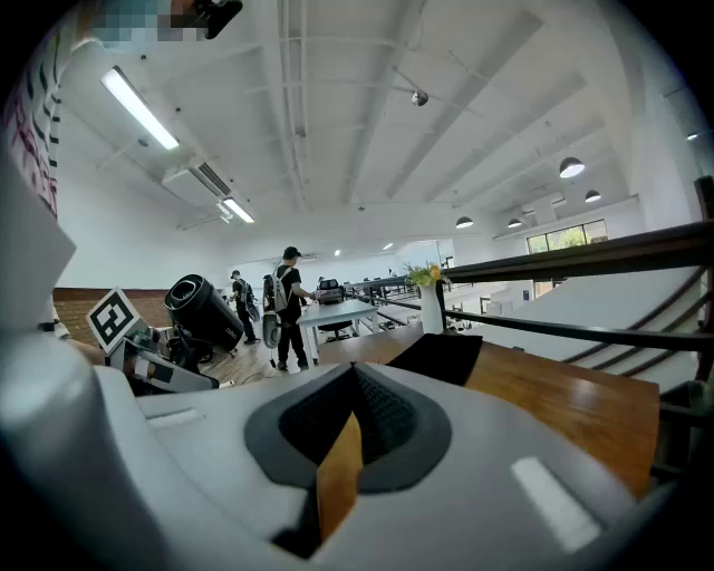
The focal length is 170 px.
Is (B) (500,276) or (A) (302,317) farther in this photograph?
(A) (302,317)

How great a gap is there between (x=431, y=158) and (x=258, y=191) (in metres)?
4.331

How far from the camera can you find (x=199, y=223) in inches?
151.01

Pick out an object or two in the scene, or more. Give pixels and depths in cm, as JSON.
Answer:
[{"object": "bag", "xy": [453, 354], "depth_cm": 53.7}, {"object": "hair dryer", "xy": [204, 310], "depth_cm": 17.9}]

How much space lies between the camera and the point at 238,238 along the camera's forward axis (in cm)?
451.5

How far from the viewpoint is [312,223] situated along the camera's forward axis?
191.72 inches

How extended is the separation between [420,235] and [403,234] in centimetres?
58.6

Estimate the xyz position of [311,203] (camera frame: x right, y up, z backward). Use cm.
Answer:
(-122.4, 227.7, -469.9)

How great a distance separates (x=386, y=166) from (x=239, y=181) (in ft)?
11.531

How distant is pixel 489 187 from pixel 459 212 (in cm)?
137.0

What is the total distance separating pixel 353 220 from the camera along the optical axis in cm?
498.3

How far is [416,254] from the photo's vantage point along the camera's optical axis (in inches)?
216.82

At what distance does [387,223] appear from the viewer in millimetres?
5081

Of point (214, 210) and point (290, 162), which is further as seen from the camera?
point (214, 210)

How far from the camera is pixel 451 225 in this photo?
5244mm

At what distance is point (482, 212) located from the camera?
530.7 centimetres

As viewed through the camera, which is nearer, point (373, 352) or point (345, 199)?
point (373, 352)

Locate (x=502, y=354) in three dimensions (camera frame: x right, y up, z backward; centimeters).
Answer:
(51.0, -25.3, -43.9)
